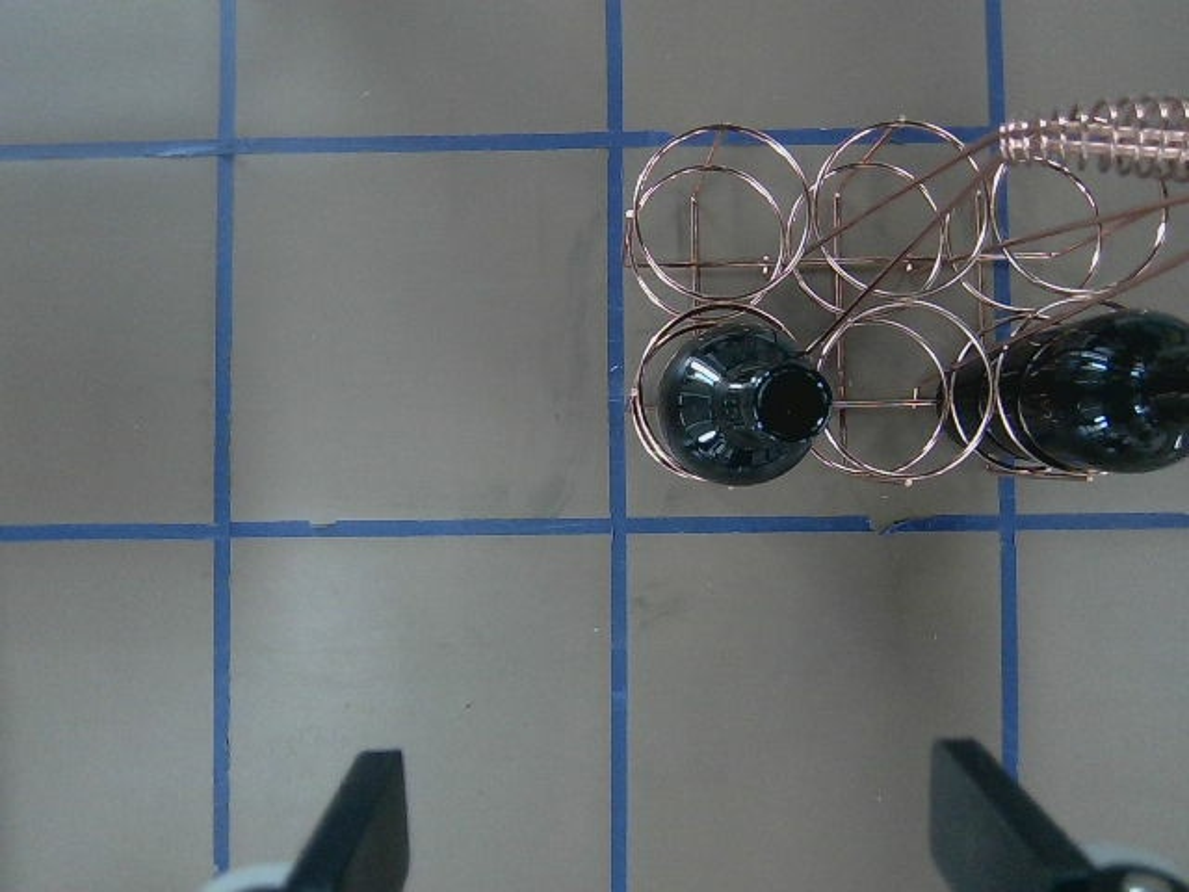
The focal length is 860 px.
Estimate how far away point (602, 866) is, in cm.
52.5
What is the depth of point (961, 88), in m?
0.530
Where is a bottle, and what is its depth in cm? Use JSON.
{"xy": [740, 404], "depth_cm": 30.6}
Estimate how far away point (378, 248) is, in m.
0.533
